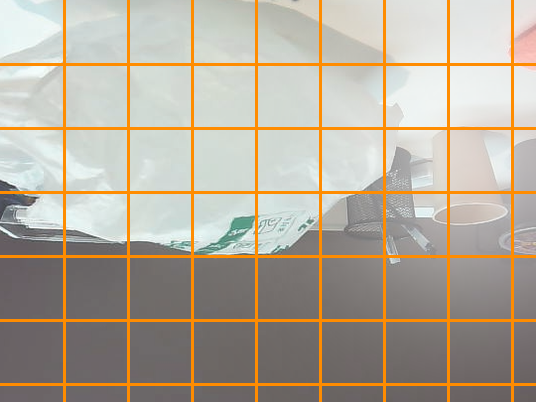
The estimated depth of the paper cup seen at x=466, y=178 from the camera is 47.2 centimeters.
